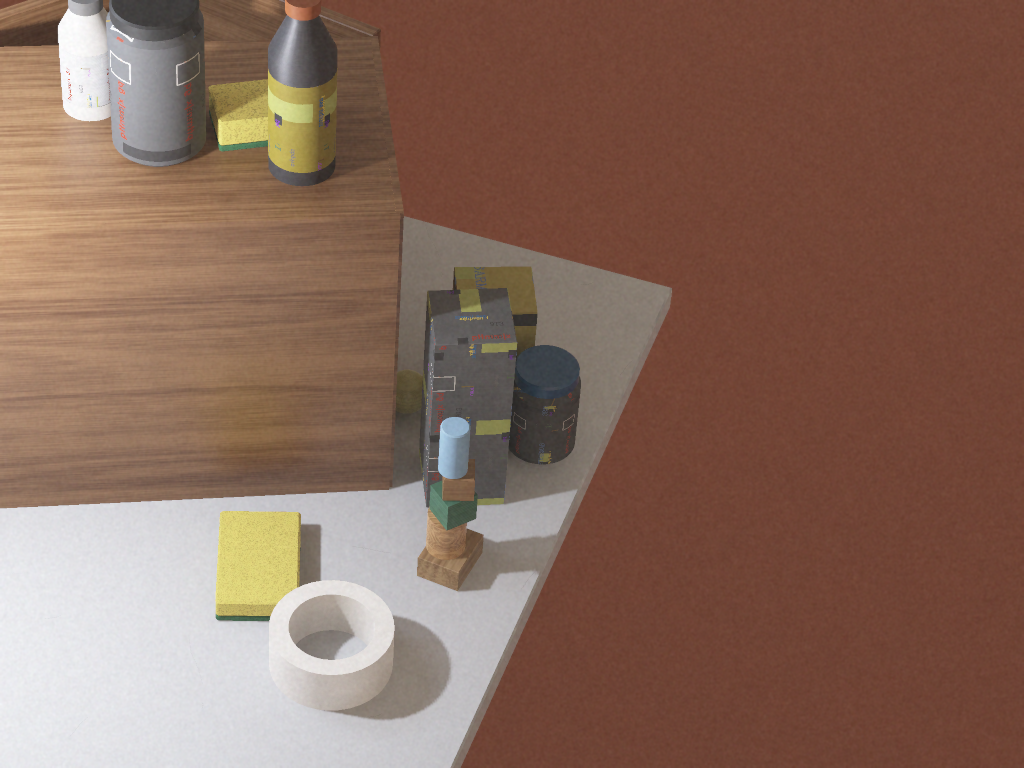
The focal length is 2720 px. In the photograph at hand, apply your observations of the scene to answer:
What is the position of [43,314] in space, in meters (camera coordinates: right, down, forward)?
(-0.408, -0.061, 2.373)

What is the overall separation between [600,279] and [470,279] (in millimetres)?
247

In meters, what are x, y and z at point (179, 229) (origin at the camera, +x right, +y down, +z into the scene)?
(-0.284, -0.132, 2.326)

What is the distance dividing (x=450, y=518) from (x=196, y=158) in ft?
1.285

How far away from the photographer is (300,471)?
2.548 metres

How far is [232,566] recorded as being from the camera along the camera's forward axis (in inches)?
96.97

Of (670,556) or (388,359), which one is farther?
(670,556)

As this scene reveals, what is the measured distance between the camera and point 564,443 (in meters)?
2.599

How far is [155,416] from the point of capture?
2475 millimetres

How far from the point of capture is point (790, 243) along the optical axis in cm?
405.7

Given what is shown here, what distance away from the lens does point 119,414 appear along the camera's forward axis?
2468mm

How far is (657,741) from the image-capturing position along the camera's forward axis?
3.356 meters

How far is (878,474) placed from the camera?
3716 mm

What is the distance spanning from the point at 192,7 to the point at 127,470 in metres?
0.465

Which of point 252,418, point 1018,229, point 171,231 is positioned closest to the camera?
point 171,231

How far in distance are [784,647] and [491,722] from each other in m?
0.400

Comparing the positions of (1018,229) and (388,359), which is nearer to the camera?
(388,359)

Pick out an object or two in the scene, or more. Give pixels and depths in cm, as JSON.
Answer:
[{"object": "jar", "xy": [544, 404], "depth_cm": 255.4}]
